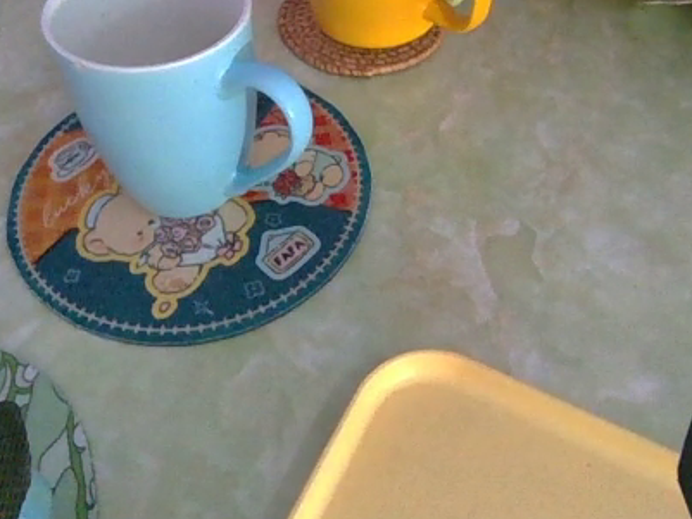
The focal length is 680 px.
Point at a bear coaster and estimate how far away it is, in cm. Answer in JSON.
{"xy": [138, 276], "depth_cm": 31.1}
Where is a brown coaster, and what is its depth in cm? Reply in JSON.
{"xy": [299, 30], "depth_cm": 43.1}
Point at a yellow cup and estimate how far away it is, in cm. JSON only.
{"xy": [371, 4], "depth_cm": 37.2}
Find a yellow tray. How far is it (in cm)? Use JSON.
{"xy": [459, 483], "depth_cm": 25.1}
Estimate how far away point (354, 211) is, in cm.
33.8
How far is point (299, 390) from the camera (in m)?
0.278
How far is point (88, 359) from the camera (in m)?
0.286
